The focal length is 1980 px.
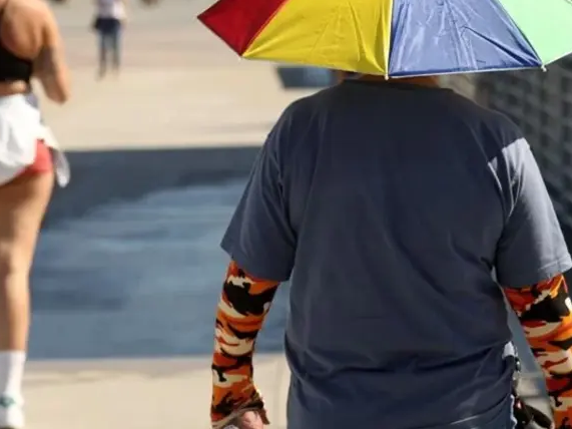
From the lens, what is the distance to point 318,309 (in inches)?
140

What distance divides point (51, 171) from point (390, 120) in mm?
3789

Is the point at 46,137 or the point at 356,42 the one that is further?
the point at 46,137

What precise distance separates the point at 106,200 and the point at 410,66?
10.3 m

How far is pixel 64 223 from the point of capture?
1248 centimetres

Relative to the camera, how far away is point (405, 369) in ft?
11.5

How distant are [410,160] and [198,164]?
1227cm

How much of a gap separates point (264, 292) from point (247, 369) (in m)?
0.16

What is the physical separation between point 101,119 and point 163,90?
4.00 meters

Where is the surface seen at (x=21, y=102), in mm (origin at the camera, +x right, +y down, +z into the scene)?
(-941, -397, 7015)

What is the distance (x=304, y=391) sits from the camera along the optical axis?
3.58 meters

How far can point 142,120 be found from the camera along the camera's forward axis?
19802 mm

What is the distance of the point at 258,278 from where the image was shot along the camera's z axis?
365 centimetres

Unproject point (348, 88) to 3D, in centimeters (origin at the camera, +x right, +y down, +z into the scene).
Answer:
(11, -22, 354)

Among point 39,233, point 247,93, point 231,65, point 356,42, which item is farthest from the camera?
point 231,65

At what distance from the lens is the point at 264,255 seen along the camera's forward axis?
3.62m

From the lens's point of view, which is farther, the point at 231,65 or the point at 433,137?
the point at 231,65

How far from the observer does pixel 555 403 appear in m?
3.65

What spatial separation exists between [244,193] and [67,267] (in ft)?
23.6

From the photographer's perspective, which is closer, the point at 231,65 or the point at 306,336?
the point at 306,336

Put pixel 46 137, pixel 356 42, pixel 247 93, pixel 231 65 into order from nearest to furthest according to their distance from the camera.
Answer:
pixel 356 42, pixel 46 137, pixel 247 93, pixel 231 65

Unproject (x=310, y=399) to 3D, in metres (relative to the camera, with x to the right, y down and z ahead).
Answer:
(0.04, 0.33, 3.55)

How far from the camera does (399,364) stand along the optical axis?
3.52m
